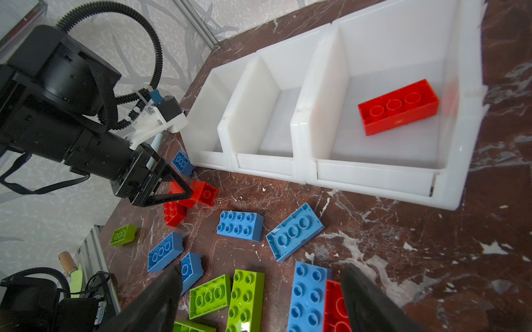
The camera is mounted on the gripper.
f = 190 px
Prompt: If the photo were rotated 90 degrees clockwise, which would be further left: the blue brick at (300, 227) or the red lego at (411, 104)?
[A] the blue brick [B] the red lego
Response: A

Prompt: Would the red lego at (411, 104) lead if the blue lego at (165, 253) and the red lego at (411, 104) got reeled in toward the camera together?
[A] no [B] yes
Response: B

Prompt: Approaching the red lego at (411, 104) to sweep it apart from the blue brick at (300, 227): come at it from the right or left, in camera terms?
[A] right [B] left
Response: B

Prompt: When adding a border on one side to centre the red lego at (411, 104), which side gets the border, left or right?
[A] left [B] right
Response: B

Prompt: After a left-right flip of the picture, where would the blue brick at (300, 227) sit relative to the blue lego at (165, 253): left or right?
[A] left [B] right
Response: A

